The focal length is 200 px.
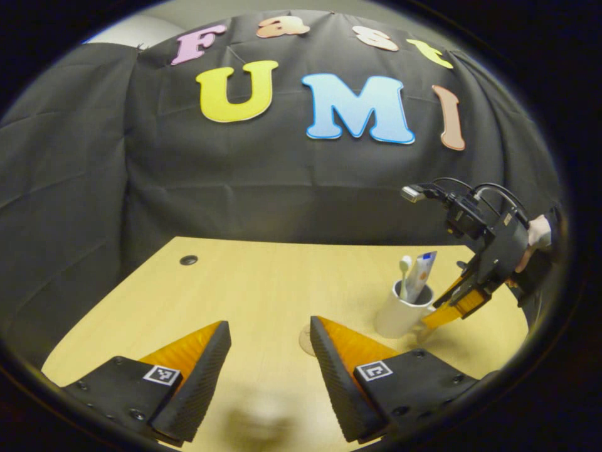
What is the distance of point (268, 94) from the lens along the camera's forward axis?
603 millimetres

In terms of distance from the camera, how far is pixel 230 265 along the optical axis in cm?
54.8

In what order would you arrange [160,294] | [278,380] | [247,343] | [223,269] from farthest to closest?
[223,269], [160,294], [247,343], [278,380]

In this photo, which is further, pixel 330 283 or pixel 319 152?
pixel 319 152

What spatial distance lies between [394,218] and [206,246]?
2.379 feet

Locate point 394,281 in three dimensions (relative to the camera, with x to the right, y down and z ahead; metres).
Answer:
(0.271, 0.171, 0.506)

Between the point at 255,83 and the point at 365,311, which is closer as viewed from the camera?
the point at 365,311

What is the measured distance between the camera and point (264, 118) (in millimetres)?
640

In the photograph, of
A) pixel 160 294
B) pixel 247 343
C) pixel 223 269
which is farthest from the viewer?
pixel 223 269

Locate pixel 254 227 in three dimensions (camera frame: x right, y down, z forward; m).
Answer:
(-0.181, 0.006, 0.775)

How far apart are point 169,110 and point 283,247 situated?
82.6 centimetres

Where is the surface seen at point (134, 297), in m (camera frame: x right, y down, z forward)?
(-0.414, 0.207, 0.348)

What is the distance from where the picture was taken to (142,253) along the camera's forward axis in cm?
79.4

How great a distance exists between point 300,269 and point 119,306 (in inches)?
20.05

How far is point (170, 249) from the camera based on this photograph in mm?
613

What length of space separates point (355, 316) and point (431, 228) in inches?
24.61

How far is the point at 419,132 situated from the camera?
0.619 m

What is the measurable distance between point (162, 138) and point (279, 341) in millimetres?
932

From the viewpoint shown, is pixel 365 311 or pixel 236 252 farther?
pixel 236 252

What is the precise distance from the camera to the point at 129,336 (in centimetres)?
23.5

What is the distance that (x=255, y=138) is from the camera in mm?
664

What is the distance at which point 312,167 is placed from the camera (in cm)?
70.0

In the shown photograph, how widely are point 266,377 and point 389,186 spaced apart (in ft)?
2.455
